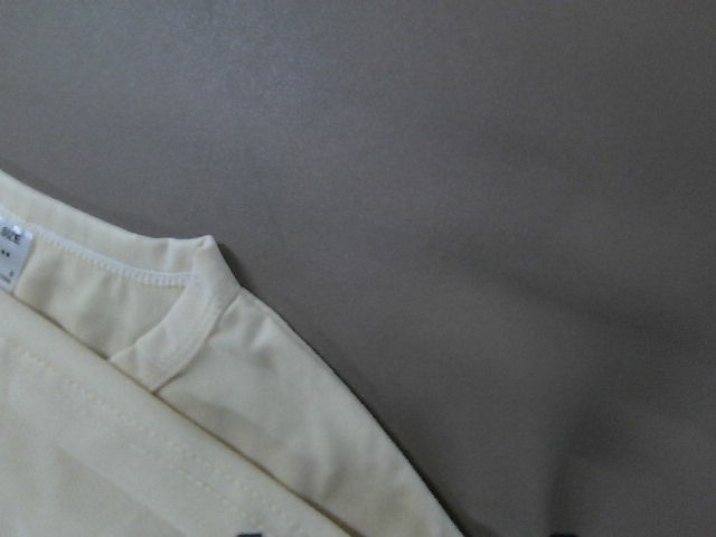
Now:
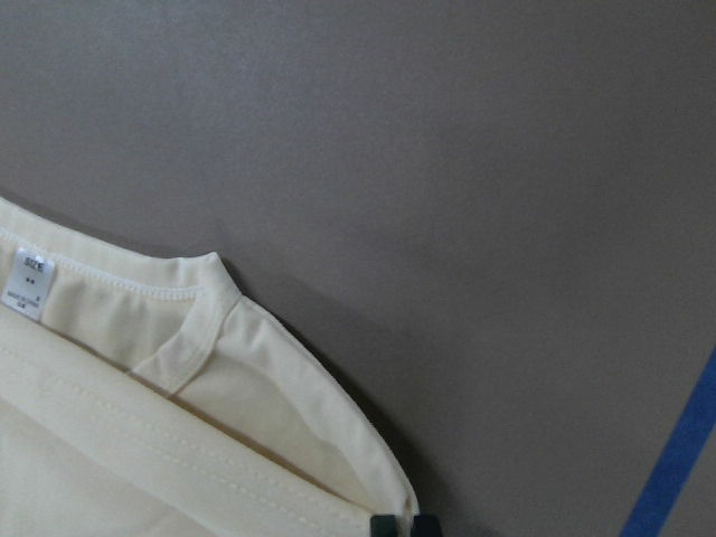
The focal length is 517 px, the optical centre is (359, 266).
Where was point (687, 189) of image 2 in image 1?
out of view
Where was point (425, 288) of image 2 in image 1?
[499, 219]
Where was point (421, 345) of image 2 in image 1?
[494, 287]
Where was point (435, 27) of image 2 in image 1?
out of view
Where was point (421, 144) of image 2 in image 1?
[493, 51]
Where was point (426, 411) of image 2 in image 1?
[501, 367]
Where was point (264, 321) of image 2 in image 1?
moved
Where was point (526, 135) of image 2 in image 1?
[621, 34]
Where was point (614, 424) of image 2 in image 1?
out of view
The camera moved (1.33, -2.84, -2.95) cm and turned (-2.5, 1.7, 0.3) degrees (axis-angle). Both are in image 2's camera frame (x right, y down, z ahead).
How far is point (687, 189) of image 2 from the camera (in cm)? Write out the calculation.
In image 1: out of view, so can't triangulate
Depth by eye ≈ 16.4 cm
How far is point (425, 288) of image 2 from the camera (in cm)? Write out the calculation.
In image 1: (499, 219)
Lens distortion: small
With the camera's turn undone = (499, 219) rotated by (2.5, -1.7, -0.3) degrees = (483, 196)
Shift in y = 196 − 288 = -92 px
Pixels from centre = 196 − 266 = -70 px
Depth = (focal length × move down − pixels from centre × move ahead) ÷ shift = (517 × (-2.84) − (-70) × (-2.95)) ÷ (-92) = (-1468.28 − 206.5) ÷ (-92) = -1674.78 ÷ (-92) = 18.2 cm
